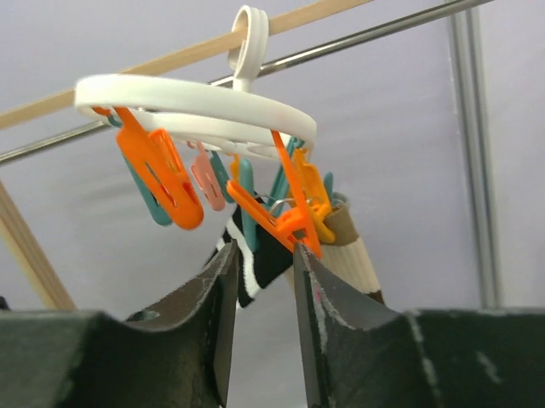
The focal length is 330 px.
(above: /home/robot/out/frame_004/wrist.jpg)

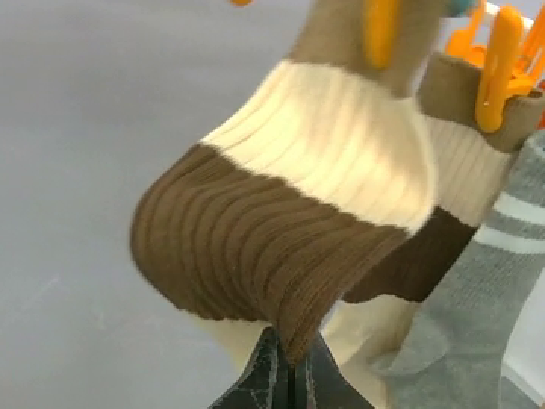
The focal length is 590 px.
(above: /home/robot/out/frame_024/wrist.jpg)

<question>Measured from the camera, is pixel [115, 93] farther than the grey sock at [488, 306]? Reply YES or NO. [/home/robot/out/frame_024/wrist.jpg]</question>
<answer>YES</answer>
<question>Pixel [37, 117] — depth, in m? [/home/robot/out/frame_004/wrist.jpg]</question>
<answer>0.299 m</answer>
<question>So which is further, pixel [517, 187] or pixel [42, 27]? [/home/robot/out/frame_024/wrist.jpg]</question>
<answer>pixel [42, 27]</answer>
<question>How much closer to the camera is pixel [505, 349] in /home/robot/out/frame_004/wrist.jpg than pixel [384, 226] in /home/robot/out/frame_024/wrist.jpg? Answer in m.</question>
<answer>0.108 m</answer>
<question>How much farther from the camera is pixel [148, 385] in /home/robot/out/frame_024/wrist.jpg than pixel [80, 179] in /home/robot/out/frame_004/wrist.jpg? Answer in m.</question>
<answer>0.097 m</answer>
